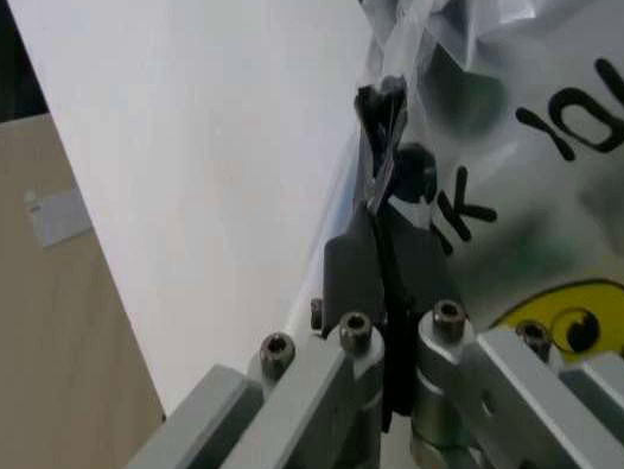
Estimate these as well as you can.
For the log: distance between the point at <141, 196> and the point at <103, 29>? Measure in centimeters. -> Roughly 20 cm in a straight line.
In this picture, how far from the camera is the point at <123, 203>? Measure in centimeters. -> About 70 cm.
Which of the point at <133, 379> and the point at <141, 196> is at the front, depth-wise? -> It looks like the point at <141, 196> is nearer.
What's the distance to the point at <103, 29> from the camera position? Measure in centimeters. -> 60 cm, roughly.
distance camera the point at <435, 375>
Measure in centimeters. -> The depth is 9 cm.
How far from the camera would you say the point at <14, 398> is? Measure in centimeters. -> 172 cm, roughly.
The point at <435, 375> and the point at <14, 398>: distance? Measure in centimeters. -> Roughly 215 cm.
Work out how far the point at <10, 319> is from the camera's viewpoint. Measure in centimeters. -> Somewhere near 179 cm.
